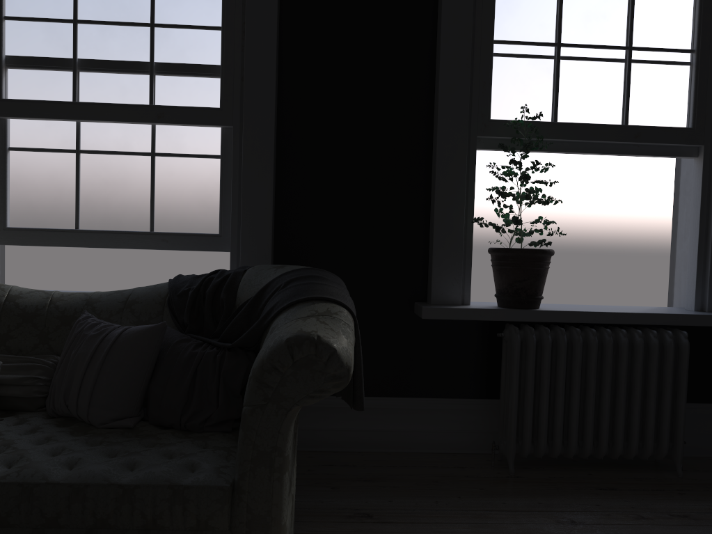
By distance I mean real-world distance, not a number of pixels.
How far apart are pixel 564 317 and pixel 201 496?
2.27 m

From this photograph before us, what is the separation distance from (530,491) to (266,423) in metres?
1.77

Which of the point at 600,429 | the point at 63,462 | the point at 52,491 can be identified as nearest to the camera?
the point at 52,491

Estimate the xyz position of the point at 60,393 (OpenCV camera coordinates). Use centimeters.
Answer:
(-127, 54, 263)

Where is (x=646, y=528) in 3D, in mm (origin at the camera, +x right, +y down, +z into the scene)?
(1321, 1185, 2779)

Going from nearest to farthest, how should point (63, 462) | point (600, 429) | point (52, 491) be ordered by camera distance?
point (52, 491), point (63, 462), point (600, 429)

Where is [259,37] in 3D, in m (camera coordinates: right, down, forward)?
(-0.54, -1.29, 3.50)

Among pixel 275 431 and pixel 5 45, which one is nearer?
pixel 275 431

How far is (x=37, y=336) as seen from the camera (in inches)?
116

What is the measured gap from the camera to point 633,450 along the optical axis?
11.3ft

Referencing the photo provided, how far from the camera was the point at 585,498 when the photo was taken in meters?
3.10

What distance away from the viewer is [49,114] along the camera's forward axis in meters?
3.49

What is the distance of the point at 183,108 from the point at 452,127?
154cm

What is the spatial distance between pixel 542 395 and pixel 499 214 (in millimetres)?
1068

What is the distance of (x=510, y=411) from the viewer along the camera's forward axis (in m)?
3.40

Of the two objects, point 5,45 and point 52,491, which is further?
point 5,45

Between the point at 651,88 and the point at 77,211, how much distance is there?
3.45m

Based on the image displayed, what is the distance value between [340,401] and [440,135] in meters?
1.68

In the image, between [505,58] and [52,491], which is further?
[505,58]

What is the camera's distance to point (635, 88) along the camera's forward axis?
3.67 m

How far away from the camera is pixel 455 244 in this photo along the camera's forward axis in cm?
359

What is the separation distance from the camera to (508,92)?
364 cm

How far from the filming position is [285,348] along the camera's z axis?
202 cm
